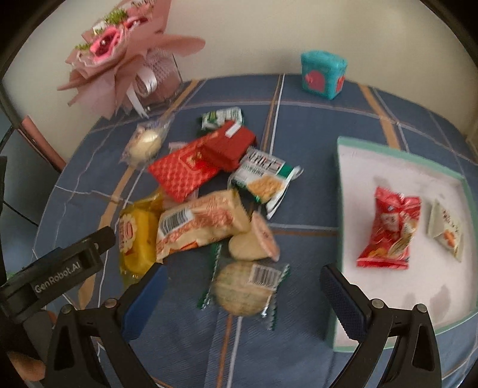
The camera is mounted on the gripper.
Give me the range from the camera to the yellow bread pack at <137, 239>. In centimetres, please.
Roughly 15.8cm from the viewpoint.
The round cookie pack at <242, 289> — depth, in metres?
That's 0.147m.
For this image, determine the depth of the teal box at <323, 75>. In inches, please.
It's 9.5in away.
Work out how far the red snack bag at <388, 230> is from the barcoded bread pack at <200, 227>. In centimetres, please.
About 17.9cm, straight-line.
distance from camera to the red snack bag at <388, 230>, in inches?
Depth: 5.1in.
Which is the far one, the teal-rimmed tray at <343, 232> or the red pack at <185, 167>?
My answer is the red pack.
